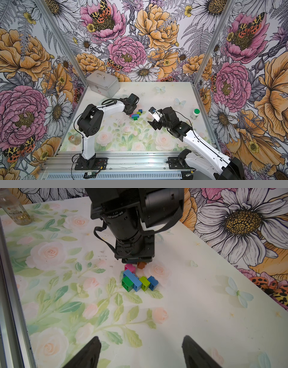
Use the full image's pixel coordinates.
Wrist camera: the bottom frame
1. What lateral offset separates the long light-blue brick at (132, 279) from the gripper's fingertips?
Left by 2.9 cm
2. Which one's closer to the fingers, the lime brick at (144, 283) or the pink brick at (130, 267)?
The lime brick
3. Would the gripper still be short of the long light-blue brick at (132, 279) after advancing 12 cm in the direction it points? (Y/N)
Y
